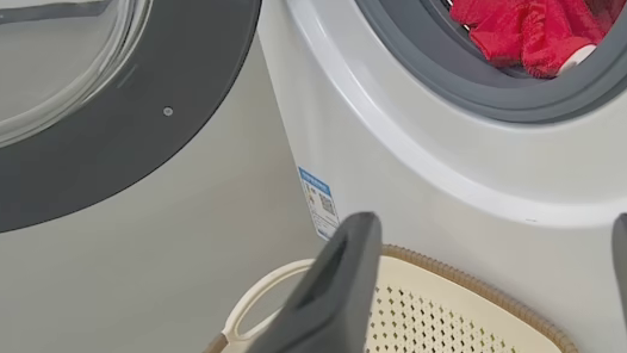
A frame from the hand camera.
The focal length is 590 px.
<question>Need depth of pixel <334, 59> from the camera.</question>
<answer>56.6 centimeters</answer>
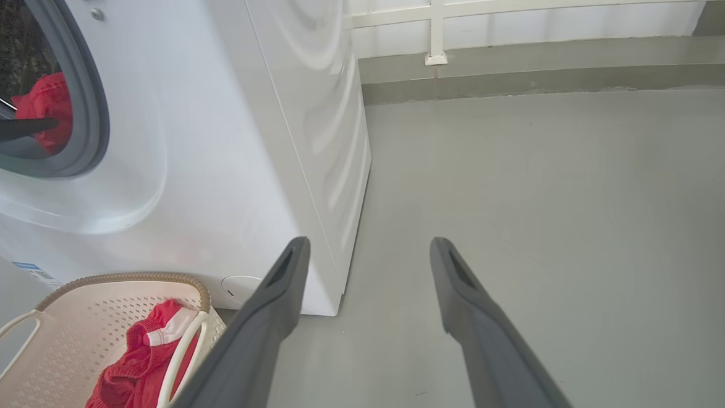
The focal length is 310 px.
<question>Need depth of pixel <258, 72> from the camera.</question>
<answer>23.3 centimeters</answer>
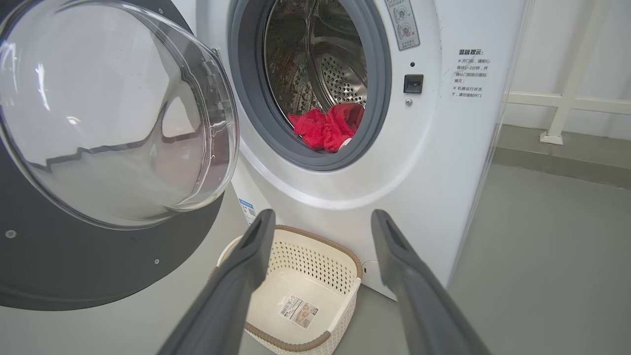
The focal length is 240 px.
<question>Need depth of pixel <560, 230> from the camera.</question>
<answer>61.4 centimeters</answer>
